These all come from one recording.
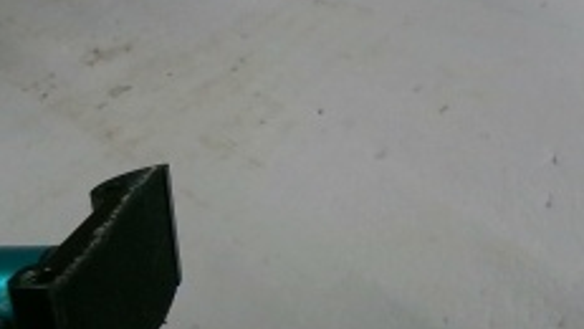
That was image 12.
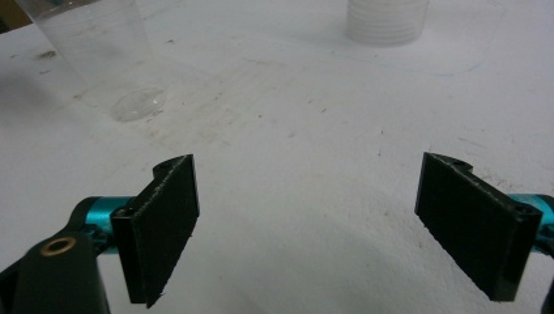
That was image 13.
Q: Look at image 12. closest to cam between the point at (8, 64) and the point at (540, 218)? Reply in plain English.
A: Should be the point at (540, 218).
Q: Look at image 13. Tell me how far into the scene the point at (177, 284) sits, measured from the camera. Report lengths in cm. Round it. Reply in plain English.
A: I'd estimate 12 cm.
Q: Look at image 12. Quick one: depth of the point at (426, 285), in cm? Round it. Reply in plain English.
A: Maybe 14 cm.
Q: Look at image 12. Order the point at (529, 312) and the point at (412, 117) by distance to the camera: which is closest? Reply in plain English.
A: The point at (529, 312) sits closer.
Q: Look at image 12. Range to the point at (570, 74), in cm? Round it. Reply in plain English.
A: The camera is 20 cm from the point at (570, 74).
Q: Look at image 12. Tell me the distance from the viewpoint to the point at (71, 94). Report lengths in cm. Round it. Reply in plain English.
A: Close to 22 cm.
